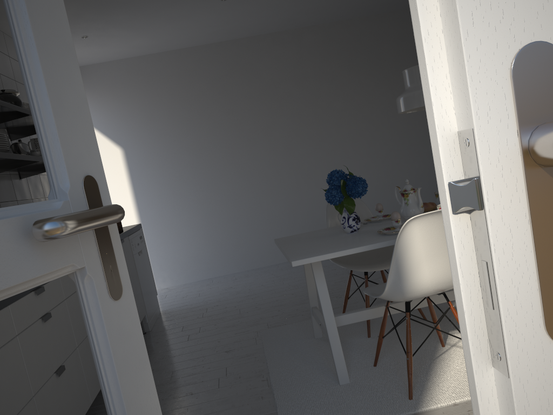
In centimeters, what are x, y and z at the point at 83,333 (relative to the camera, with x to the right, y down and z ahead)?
(-97, 54, 239)

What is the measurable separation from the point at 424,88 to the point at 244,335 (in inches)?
122

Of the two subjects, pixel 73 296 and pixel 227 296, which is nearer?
pixel 73 296

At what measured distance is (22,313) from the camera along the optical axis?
181cm

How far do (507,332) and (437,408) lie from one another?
1822 millimetres

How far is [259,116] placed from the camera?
541 centimetres

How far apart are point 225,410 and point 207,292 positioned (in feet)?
8.58

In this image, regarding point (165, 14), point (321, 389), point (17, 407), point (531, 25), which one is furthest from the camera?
point (165, 14)

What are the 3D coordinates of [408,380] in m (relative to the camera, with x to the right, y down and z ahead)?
(0.57, 0.67, 2.07)

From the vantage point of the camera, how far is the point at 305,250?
7.81 ft

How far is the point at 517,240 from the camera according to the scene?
13.5 inches

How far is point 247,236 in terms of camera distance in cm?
554

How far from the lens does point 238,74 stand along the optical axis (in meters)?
5.34

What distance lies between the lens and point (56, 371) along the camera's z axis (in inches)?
78.5

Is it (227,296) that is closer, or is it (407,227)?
(407,227)

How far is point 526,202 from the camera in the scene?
0.34m

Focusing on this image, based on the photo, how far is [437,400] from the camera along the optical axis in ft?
6.62

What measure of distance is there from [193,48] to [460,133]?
5372mm

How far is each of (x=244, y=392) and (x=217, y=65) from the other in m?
3.91

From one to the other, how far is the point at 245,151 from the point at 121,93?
149 centimetres

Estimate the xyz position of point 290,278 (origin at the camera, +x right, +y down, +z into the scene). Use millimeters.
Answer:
(142, 518, 4743)

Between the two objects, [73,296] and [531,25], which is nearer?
[531,25]

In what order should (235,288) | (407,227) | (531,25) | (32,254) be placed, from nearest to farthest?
(531,25) < (32,254) < (407,227) < (235,288)
